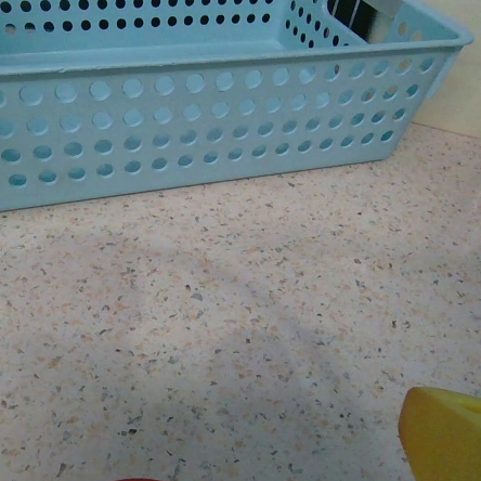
- Cam-frame gripper up/down to face the light blue basket @ (182, 132): up
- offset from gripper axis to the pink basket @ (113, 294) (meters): no pink basket visible
